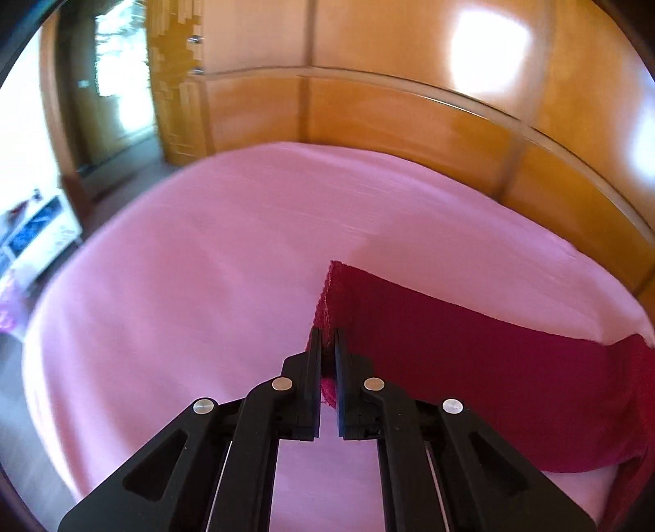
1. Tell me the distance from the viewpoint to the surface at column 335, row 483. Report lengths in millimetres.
109 millimetres
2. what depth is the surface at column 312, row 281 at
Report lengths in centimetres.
20.3 centimetres
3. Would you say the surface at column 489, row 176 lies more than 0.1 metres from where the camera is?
yep
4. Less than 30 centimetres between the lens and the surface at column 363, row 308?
yep
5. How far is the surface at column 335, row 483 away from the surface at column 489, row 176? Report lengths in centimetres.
44.1 centimetres
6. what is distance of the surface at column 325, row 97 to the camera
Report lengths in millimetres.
395 millimetres
